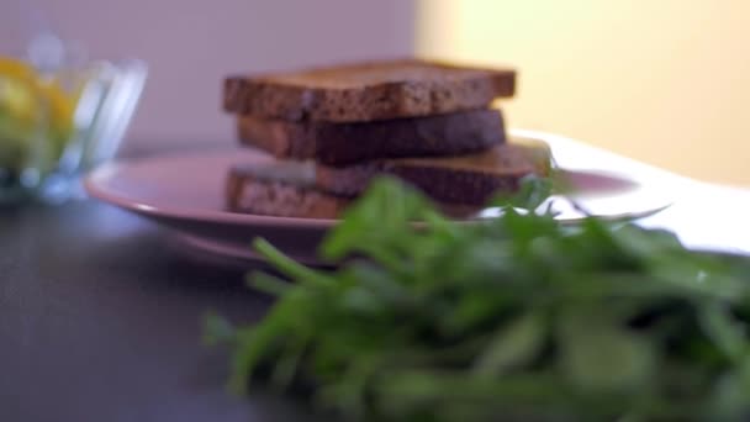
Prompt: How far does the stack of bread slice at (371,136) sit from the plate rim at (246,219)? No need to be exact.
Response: 117 mm.

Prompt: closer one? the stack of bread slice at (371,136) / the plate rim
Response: The plate rim.

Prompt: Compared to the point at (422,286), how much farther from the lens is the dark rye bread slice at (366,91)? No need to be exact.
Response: 235 mm.

